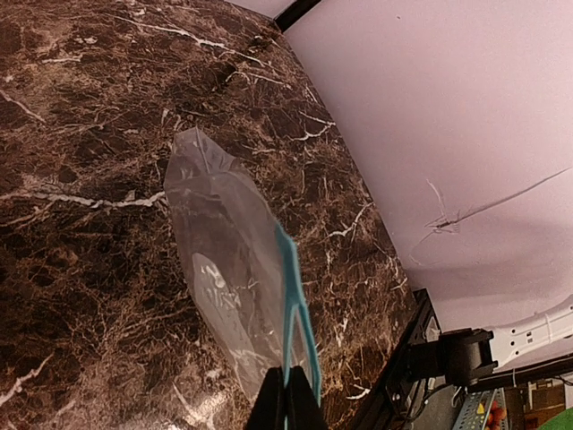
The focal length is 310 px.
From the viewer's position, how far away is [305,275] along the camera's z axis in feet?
1.193

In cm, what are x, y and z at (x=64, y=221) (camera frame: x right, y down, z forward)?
(-16.2, 0.4, 19.4)

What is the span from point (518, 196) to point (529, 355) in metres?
0.371

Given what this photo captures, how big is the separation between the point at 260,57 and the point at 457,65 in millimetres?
383

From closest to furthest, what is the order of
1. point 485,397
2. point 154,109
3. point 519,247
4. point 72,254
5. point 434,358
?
point 72,254 < point 154,109 < point 434,358 < point 519,247 < point 485,397

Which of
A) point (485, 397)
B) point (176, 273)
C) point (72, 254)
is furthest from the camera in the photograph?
point (485, 397)

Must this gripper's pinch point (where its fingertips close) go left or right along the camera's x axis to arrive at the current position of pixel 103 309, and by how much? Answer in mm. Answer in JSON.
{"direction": "left", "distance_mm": 131}

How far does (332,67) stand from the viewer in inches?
25.30

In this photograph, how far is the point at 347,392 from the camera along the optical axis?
1.105ft

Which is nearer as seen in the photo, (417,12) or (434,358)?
(434,358)

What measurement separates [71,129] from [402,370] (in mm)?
539

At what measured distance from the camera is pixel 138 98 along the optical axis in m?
0.282

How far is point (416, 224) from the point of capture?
61.5cm

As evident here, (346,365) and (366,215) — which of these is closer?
(346,365)

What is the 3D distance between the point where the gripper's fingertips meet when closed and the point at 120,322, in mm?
163

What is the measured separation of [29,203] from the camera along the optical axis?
0.580 feet

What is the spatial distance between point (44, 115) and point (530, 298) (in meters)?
0.851

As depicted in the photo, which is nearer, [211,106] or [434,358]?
[211,106]

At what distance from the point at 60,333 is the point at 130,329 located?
55 mm

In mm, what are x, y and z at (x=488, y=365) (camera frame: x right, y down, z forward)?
(304, 217, 336)

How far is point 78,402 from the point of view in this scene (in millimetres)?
152

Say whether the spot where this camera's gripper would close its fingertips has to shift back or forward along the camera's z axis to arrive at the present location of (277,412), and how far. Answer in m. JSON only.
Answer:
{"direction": "back", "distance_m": 0.027}

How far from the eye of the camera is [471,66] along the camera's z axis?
46.6 centimetres

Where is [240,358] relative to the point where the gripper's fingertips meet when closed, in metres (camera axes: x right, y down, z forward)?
(-0.036, 0.070, 0.154)

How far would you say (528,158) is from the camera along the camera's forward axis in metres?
0.442

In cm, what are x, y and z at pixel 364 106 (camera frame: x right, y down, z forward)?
(18.7, -23.9, 62.2)

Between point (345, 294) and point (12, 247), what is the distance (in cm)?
38.2
